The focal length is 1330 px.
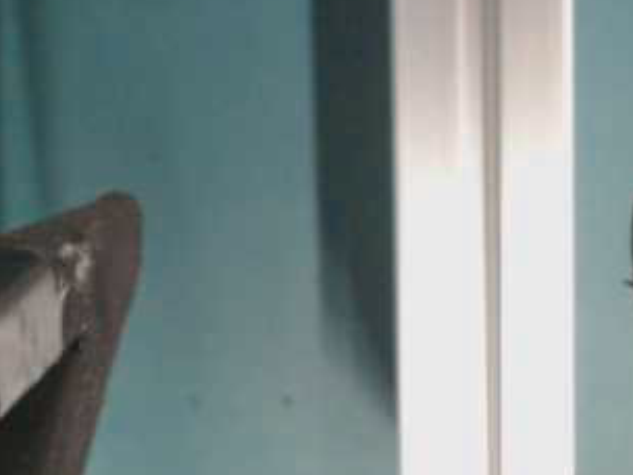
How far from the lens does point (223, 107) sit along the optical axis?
28.0cm

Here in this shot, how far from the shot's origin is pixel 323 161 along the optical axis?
0.916ft

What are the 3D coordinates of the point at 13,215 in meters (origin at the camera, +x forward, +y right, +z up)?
(0.293, -0.066, 0.005)

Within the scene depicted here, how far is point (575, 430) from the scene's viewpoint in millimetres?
284

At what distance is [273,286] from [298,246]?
1.0cm

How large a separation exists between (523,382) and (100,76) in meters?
0.11

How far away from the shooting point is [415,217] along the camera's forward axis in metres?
0.25

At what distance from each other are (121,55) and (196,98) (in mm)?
18

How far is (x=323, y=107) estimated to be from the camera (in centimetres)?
27.7

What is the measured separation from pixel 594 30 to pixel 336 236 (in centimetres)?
6.9

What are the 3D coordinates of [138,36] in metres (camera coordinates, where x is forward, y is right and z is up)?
(0.280, -0.037, 0.042)

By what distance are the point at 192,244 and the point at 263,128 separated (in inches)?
1.18

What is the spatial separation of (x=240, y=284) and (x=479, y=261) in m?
0.06

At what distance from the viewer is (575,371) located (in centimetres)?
28.1

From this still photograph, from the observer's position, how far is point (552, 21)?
24.0cm

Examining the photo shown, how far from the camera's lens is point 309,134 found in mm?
278

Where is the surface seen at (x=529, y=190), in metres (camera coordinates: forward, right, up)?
(0.247, 0.040, 0.009)

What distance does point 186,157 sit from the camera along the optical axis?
283 mm
